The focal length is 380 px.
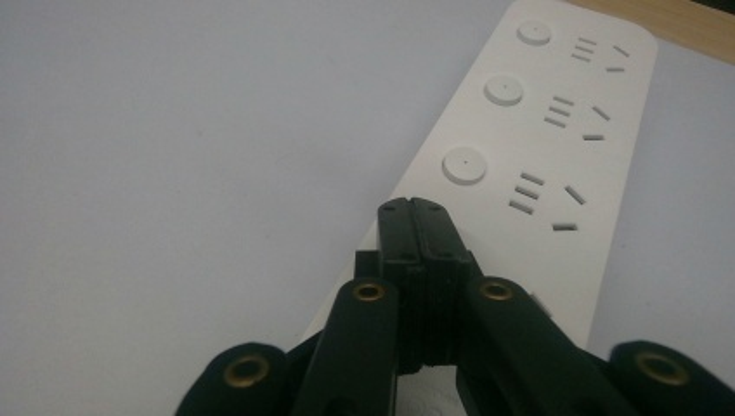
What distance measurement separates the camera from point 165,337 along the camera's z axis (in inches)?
5.15

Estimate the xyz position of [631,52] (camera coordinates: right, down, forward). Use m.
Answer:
(0.118, -0.069, 0.166)

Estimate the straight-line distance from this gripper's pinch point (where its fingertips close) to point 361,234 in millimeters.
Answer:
42

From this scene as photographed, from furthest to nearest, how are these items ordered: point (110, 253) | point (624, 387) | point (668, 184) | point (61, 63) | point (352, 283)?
point (61, 63) → point (668, 184) → point (110, 253) → point (352, 283) → point (624, 387)

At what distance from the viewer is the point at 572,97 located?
0.151 meters

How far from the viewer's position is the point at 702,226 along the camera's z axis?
15.6 centimetres

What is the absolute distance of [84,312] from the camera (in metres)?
0.134

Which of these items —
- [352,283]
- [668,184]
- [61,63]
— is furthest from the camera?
[61,63]

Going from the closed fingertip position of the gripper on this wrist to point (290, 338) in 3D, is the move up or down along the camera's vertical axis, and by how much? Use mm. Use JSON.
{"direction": "down", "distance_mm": 39}

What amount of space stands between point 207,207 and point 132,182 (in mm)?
38

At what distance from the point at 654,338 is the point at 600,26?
0.140 meters

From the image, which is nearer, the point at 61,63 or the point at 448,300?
the point at 448,300

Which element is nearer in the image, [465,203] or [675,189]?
[465,203]

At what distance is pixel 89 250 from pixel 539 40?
21.0cm

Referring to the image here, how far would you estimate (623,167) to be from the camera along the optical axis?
0.436ft

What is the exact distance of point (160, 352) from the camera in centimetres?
12.8

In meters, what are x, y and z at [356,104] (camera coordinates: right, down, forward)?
(-0.005, -0.053, 0.193)

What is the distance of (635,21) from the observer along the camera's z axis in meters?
0.261

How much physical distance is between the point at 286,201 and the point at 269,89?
0.072 meters

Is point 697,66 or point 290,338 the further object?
point 697,66

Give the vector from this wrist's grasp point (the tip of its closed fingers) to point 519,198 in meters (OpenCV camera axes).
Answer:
(0.042, -0.010, 0.013)

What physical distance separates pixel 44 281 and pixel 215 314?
0.223 feet

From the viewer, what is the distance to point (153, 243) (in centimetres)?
15.0

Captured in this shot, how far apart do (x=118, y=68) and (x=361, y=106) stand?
13.7cm

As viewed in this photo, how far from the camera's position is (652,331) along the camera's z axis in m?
0.133

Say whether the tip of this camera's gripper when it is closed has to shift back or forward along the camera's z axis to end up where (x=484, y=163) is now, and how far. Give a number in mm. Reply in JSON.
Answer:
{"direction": "forward", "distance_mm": 19}

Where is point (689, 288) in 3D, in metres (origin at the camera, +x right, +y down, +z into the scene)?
(0.122, 0.031, 0.142)
